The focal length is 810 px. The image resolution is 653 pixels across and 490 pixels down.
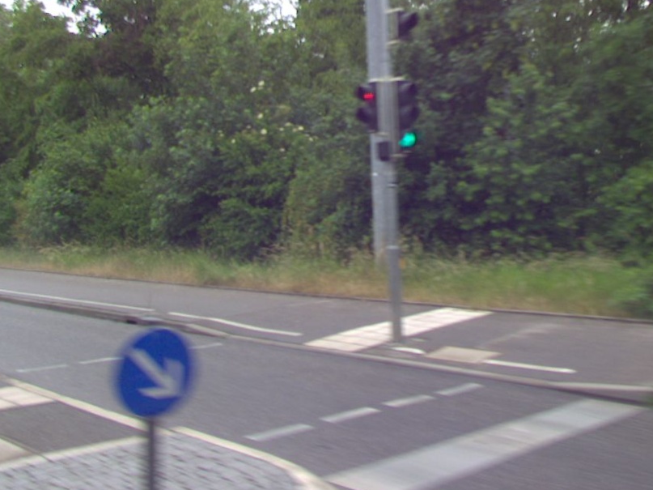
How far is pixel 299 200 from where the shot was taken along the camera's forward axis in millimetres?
17540

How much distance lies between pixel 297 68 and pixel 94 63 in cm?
1201

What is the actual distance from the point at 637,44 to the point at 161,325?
966cm

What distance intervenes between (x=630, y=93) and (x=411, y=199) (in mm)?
4750

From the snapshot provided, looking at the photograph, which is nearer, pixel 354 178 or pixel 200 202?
pixel 354 178

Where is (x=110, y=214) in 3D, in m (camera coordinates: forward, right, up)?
(25.12, -6.66, 0.92)

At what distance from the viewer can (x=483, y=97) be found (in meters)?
16.4

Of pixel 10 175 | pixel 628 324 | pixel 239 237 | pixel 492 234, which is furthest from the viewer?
pixel 10 175

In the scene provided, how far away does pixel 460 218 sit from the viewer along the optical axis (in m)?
15.8

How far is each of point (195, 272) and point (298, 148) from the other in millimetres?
3730

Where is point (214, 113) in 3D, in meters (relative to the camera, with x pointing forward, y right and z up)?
(22.92, -3.18, 3.63)

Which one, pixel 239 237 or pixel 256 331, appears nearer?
pixel 256 331

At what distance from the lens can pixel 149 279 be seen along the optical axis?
63.5ft

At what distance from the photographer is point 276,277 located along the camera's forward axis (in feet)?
57.3

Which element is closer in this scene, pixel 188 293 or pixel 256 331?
pixel 256 331

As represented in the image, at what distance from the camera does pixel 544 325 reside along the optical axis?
33.9 feet

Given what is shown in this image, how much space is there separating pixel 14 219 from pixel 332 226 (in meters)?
22.5

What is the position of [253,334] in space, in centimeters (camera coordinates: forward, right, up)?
(1123, -101, -120)

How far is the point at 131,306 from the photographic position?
579 inches

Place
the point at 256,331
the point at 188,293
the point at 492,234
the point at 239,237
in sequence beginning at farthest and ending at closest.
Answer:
1. the point at 239,237
2. the point at 188,293
3. the point at 492,234
4. the point at 256,331

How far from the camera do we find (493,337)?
9.72m

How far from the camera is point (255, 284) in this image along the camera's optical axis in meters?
15.8

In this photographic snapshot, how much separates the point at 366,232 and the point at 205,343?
6230mm
